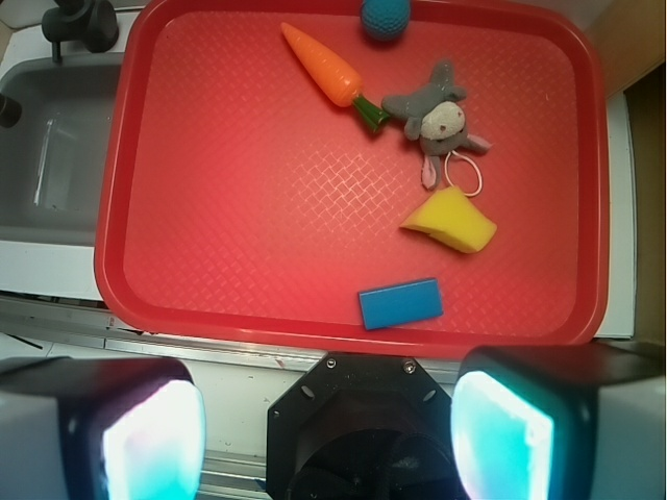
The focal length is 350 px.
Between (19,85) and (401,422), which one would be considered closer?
(401,422)

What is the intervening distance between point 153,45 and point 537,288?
1.318ft

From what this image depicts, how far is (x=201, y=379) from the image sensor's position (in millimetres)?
288

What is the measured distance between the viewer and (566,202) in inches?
11.05

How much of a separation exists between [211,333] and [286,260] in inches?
3.33

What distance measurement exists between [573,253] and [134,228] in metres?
0.375

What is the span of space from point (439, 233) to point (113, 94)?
1.091 feet

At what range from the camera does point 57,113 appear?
34.3cm

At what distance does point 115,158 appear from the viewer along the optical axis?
0.285m

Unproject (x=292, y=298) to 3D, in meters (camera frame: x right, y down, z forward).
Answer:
(-0.020, 0.036, 0.284)

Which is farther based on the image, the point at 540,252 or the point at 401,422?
the point at 540,252

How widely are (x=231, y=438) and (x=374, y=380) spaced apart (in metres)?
0.133

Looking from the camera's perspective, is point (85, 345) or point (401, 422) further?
point (85, 345)

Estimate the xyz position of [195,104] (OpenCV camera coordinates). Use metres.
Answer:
(-0.107, -0.133, 0.298)

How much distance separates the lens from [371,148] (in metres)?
0.289

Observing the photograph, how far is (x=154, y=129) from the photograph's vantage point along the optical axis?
29.8 centimetres

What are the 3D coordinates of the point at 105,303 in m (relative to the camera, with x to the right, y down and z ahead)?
(-0.188, 0.043, 0.298)

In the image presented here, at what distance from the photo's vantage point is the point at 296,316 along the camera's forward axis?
28.3 cm

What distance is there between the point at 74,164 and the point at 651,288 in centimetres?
55.2

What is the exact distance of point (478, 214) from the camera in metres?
0.253

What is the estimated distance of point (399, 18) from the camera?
270mm
